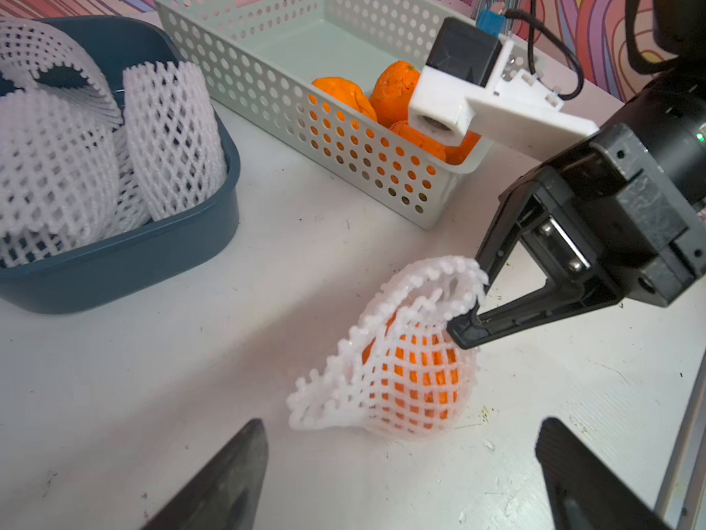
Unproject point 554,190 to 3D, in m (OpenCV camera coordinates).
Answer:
(0.093, -0.032, 0.144)

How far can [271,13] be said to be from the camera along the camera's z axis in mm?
432

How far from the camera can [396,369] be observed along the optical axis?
0.17 meters

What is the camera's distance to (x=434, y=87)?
6.19 inches

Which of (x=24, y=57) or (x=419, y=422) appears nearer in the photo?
(x=419, y=422)

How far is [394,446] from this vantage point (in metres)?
0.22

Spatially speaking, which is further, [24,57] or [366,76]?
[366,76]

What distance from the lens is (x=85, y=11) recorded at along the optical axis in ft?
1.53

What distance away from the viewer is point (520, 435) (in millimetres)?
228

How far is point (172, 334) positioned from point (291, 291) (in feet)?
0.26

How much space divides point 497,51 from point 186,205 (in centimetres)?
20.9

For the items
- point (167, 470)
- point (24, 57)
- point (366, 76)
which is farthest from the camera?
point (366, 76)

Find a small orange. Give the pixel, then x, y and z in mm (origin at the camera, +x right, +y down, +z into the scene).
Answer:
[420,373], at (34, 50, 170)

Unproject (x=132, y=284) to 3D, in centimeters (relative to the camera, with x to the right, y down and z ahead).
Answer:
(-14.1, 1.1, 24.8)

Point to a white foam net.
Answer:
[388,368]

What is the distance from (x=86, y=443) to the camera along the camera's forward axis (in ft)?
0.71

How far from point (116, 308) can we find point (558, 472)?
0.896ft

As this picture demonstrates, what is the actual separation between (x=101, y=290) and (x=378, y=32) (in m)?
0.43

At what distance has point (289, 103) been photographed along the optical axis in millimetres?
312
